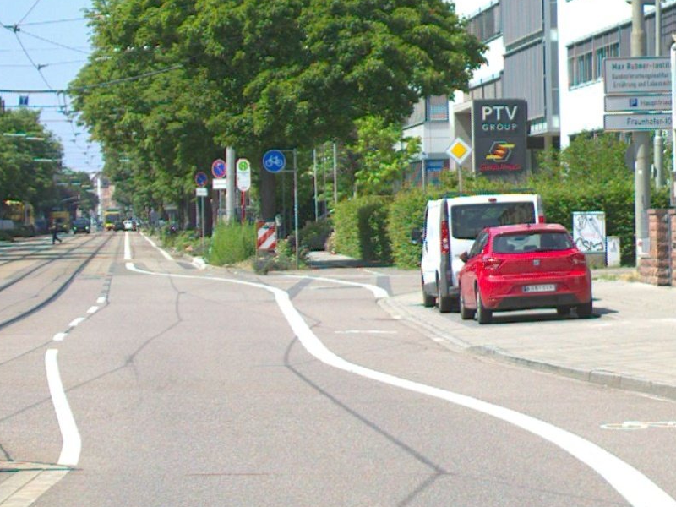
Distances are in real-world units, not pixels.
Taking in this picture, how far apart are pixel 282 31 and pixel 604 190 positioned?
1298 centimetres

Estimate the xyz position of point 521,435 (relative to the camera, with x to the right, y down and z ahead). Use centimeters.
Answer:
(130, 128, 2041)

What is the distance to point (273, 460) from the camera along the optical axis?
18.3m

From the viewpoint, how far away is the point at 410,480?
16.6m

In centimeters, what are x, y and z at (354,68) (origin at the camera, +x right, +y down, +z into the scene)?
(46, -502, 7938)

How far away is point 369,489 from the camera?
16.1 metres

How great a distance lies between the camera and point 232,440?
1985cm

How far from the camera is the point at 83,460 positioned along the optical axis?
18.1m

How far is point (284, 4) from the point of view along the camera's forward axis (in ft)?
263

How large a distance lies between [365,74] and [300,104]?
248 centimetres

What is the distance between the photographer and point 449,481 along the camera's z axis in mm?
16601

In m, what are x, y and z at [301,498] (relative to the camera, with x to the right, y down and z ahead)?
(-0.19, 1.31, 15.51)

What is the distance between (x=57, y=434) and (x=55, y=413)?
7.06ft

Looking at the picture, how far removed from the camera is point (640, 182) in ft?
231

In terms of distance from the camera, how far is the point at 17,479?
54.9 feet

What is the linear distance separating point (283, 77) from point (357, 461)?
62028mm
